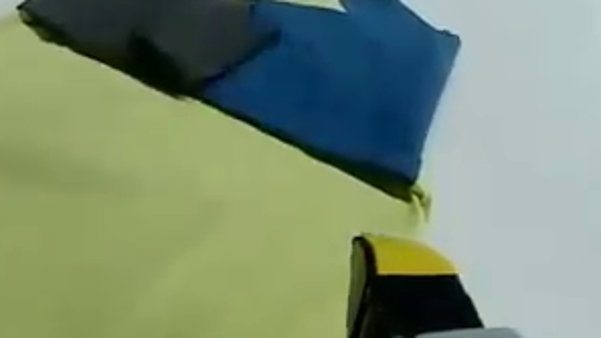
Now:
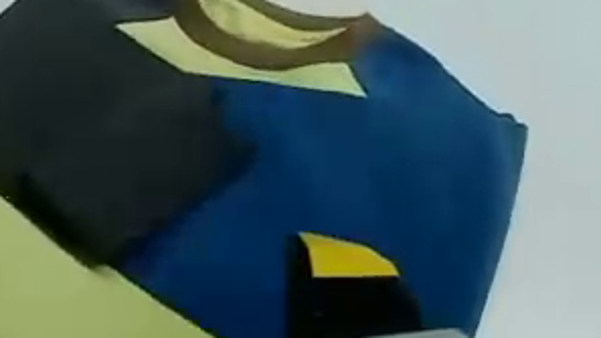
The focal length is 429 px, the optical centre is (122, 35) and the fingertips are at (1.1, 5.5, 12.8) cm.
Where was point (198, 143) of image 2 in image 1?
[246, 27]
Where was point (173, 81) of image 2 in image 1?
out of view
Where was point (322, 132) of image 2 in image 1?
[319, 30]
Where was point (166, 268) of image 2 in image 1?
[228, 93]
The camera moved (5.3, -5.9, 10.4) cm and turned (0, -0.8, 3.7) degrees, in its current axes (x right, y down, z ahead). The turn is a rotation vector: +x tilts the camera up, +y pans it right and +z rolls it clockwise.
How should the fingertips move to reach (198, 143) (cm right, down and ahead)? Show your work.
Match in image 1: (246, 27)
Lens distortion: small
Corrected for the turn = (246, 27) rotated by (0, 0.8, -3.7) degrees = (252, 19)
Disparity in y = 19 - 143 = -124 px
Pixels from centre = 19 - 35 = -16 px
Depth = (focal length * move down - pixels from centre * move ahead) / disparity = (429 * (-5.9) - (-16) * 10.4) / (-124) = (-2531.1 - (-166.4)) / (-124) = -2364.7 / (-124) = 19.1 cm
Right of the camera ~ 3.5 cm
Down from the camera ~ 4.9 cm
From the fingertips = (right, down, depth) - fingertips = (3.5, 4.9, 19.1) - (1.1, 5.5, 12.8) = (2.4, -0.6, 6.3) cm
Between the fingers? no
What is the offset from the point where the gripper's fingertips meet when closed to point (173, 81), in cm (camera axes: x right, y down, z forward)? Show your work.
Match in image 1: out of view, so can't triangulate
Depth by eye ~ 22.5 cm
Right of the camera = (x - centre x) * depth / focal length = (173 - 122) * 22.5 / 429 = 2.7 cm
Down from the camera = (y - centre y) * depth / focal length = (81 - 35) * 22.5 / 429 = 2.4 cm
From the fingertips = (right, down, depth) - fingertips = (2.7, 2.4, 22.5) - (1.1, 5.5, 12.8) = (1.6, -3.1, 9.7) cm
Between the fingers? no
